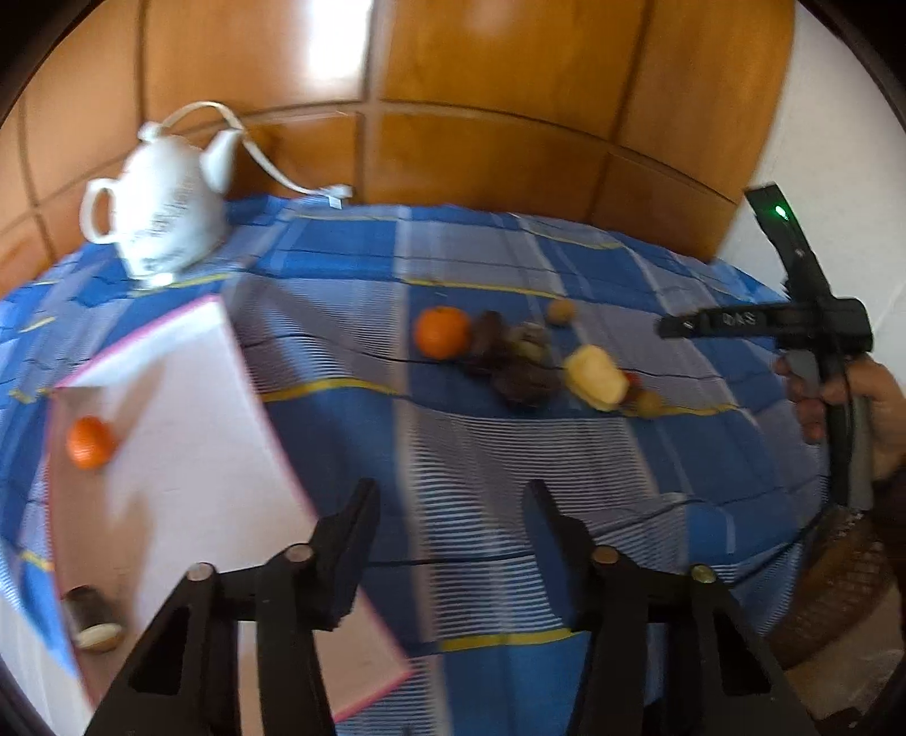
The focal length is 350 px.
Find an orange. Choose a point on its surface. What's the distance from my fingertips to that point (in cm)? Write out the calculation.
Where the fingertips would meet: at (449, 485), depth: about 13.1 cm
Orange: at (441, 333), depth: about 24.7 cm
Forward = object depth - fingertip depth = 24.7 - 13.1 = 11.6 cm
Right of the fingertips: about -0.5 cm
Down from the fingertips: about -7.8 cm
Straight-line distance = sqrt(forward^2 + right^2 + down^2) = sqrt(11.6^2 + (-0.5)^2 + (-7.8)^2) = 14.0 cm
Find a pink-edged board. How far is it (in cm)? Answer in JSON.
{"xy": [199, 481], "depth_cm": 16.8}
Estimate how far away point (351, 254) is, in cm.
34.7
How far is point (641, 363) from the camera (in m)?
0.306
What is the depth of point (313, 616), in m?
0.062
